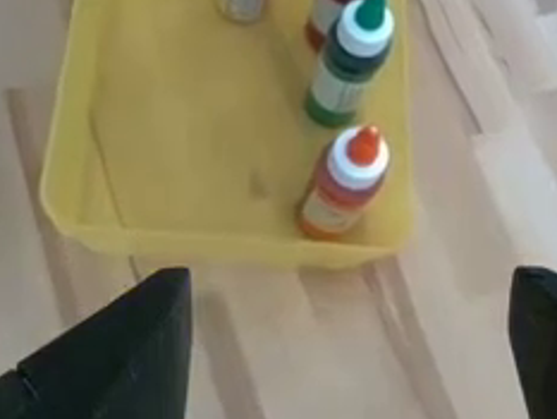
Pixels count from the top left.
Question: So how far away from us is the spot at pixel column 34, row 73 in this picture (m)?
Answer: Approximately 0.47 m.

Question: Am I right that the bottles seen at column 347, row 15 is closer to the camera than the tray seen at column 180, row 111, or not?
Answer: Yes.

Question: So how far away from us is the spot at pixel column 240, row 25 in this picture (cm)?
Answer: Approximately 50 cm.

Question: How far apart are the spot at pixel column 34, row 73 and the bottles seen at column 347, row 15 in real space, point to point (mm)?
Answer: Approximately 197 mm.

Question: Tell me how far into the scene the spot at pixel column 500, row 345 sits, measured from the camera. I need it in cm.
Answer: Approximately 45 cm.

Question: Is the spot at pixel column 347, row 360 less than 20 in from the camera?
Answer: Yes.

